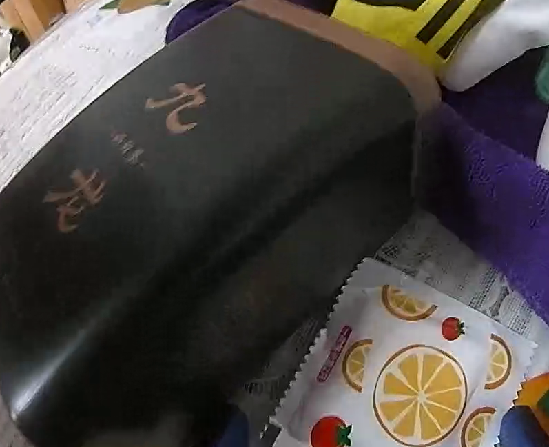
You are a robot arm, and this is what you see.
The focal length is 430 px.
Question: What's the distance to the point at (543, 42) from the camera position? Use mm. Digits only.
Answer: 124

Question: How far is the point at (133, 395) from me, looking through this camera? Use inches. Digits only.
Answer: 3.1

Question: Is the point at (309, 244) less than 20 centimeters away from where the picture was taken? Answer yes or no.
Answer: yes

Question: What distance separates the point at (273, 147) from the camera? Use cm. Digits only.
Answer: 8.5

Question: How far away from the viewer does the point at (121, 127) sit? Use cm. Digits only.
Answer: 10.1

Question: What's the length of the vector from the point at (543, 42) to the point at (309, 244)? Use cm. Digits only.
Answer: 11.8

